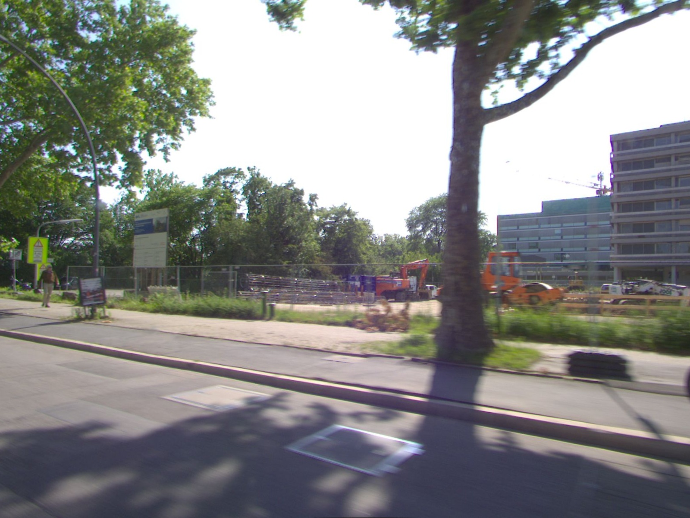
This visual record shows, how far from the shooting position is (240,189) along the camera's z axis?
4688cm

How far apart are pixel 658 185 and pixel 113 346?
302 feet

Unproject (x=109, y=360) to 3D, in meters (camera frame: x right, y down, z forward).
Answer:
(-4.76, 1.98, 8.76)

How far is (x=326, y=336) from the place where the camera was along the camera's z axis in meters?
10.9

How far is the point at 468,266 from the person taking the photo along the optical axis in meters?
7.74

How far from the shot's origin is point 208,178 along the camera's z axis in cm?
4080

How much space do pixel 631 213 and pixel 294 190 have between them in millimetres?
63016

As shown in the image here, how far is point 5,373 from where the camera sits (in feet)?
24.0

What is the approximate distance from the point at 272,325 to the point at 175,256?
86.4 feet

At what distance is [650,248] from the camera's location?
238 ft

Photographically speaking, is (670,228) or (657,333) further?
(670,228)

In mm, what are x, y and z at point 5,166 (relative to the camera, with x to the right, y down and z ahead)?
(-18585, -4850, 24108)

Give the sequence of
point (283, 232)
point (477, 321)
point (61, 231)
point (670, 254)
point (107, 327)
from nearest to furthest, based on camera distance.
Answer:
point (477, 321) → point (107, 327) → point (283, 232) → point (61, 231) → point (670, 254)

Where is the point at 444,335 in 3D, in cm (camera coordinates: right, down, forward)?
(188, 138, 786)

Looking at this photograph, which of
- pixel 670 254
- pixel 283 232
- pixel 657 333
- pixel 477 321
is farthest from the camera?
pixel 670 254

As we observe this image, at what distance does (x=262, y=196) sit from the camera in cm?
4526

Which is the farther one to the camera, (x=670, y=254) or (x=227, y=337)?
(x=670, y=254)

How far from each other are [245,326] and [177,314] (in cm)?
540

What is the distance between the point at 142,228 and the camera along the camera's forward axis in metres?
34.5

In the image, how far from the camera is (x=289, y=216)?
120ft

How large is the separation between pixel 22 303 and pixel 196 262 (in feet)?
52.0

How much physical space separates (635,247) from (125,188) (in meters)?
81.8

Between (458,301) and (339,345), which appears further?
(339,345)
